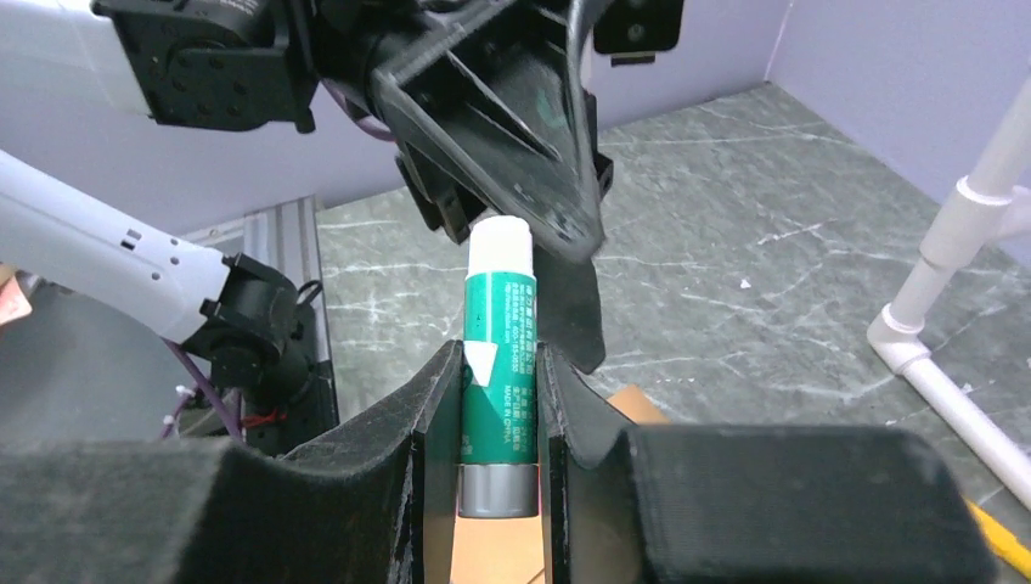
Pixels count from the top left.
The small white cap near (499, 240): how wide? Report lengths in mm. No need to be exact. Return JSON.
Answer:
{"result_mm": 17}
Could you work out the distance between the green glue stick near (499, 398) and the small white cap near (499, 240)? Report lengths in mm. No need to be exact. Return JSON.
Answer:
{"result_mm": 42}
